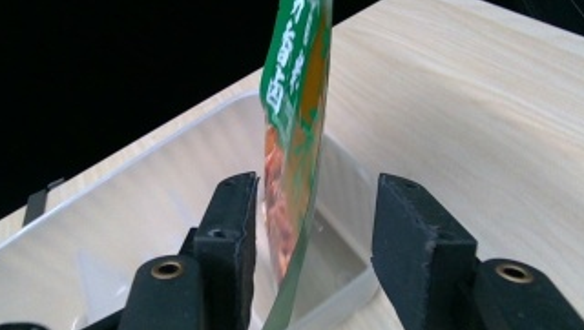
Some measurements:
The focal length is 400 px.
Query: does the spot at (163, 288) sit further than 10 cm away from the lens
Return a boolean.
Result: false
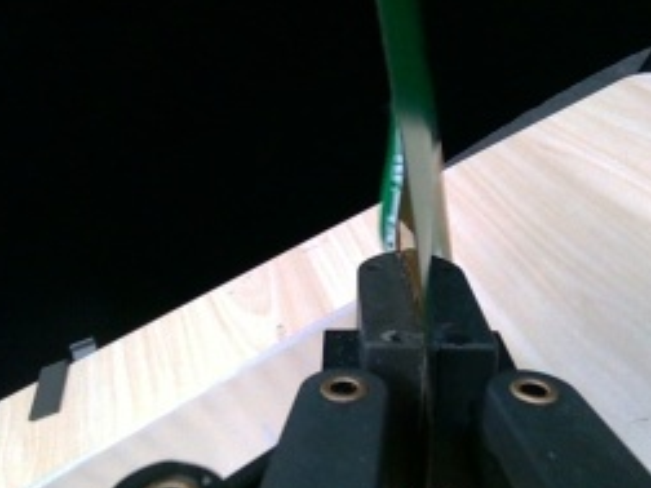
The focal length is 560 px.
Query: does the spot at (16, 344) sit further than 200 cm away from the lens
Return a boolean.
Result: false
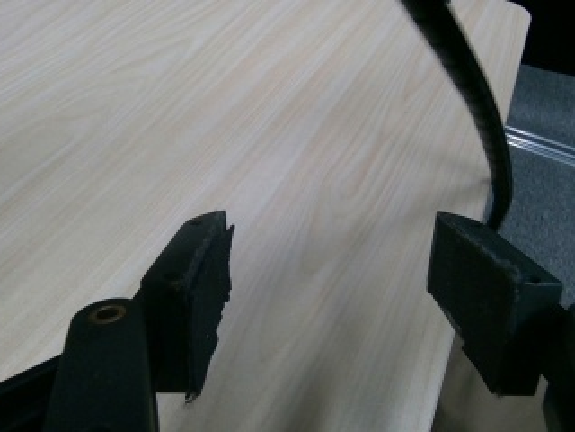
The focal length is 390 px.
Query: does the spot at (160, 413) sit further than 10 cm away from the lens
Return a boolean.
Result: true
